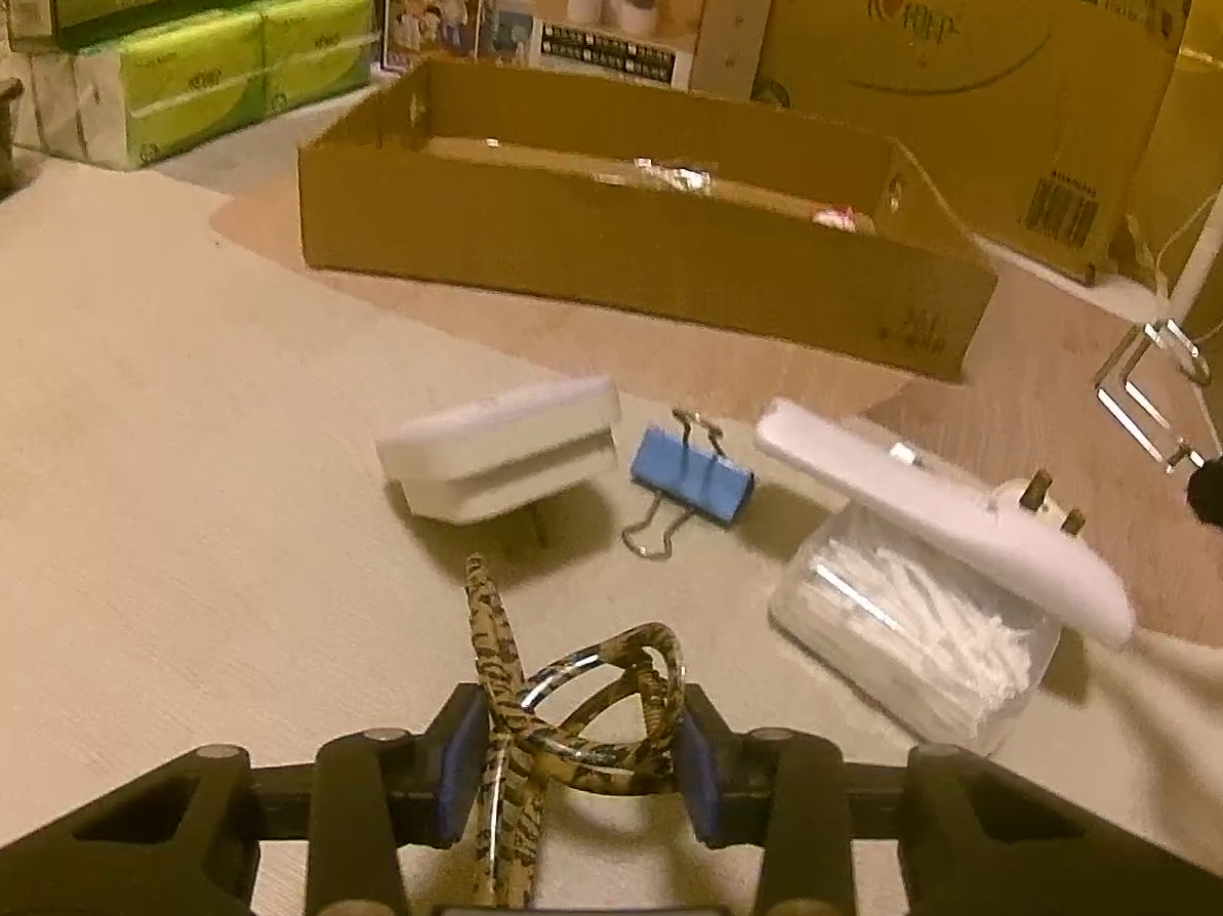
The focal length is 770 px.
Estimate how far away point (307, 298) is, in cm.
33.7
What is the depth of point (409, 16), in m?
0.602
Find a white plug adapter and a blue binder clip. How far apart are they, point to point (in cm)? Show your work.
White plug adapter: pixel (500, 456), depth ≈ 20.4 cm
Blue binder clip: pixel (690, 482), depth ≈ 26.4 cm
Gap across the image ≈ 6.0 cm
Depth gap = 26.4 - 20.4 = 6.0 cm
Total distance = √(gap across the image² + depth gap²) = √(6.0² + 6.0²) = 8.5 cm
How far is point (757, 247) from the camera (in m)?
0.323
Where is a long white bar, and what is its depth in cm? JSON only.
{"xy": [941, 523], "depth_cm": 21.7}
